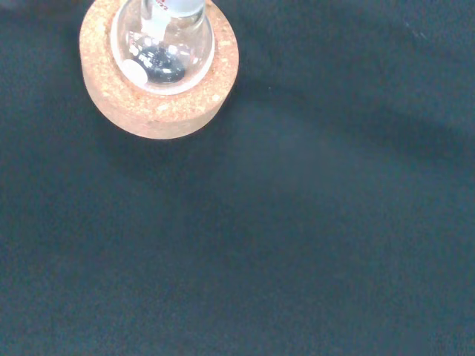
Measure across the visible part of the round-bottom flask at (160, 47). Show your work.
Actual span ≈ 5.0 cm
Opposite edges: (111, 47), (214, 47)
Apparent span = 214 - 111 = 103 px
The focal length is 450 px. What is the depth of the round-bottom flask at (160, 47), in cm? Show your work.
Depth = focal length · actual span / apparent span = 450 · 5.0 / 103 = 21.8 cm
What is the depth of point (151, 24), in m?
0.200
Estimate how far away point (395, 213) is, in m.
0.273
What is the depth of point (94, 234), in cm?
22.5
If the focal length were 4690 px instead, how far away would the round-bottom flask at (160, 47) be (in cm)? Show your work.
Depth = focal length · actual span / apparent span = 4690 · 5.0 / 103 = 227.7 cm
